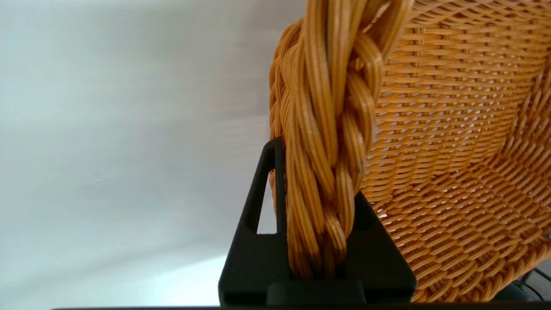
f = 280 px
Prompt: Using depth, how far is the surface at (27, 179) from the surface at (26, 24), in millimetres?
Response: 81 mm

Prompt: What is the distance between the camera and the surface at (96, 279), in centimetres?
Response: 20 cm

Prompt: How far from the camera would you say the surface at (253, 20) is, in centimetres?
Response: 16 cm

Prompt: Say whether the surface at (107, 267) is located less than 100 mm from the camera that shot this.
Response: no

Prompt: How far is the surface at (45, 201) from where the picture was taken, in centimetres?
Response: 16 cm

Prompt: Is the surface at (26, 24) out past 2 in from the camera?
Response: yes

